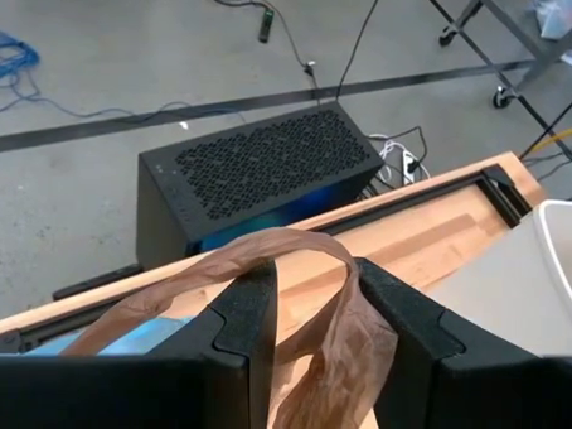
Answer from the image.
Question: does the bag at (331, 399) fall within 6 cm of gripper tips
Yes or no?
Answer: Yes

